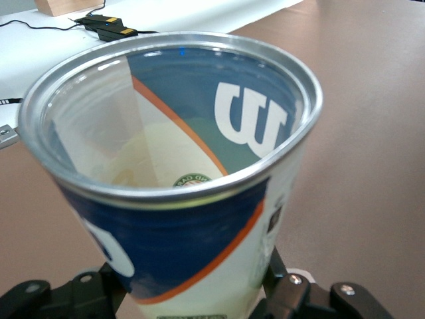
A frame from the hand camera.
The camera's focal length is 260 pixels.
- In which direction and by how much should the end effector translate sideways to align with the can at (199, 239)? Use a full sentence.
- To be in line with the can at (199, 239), the fingertips should slide 0.6 cm right.
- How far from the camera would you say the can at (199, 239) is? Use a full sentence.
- The camera sees the can at (199, 239) at a depth of 7.4 cm.
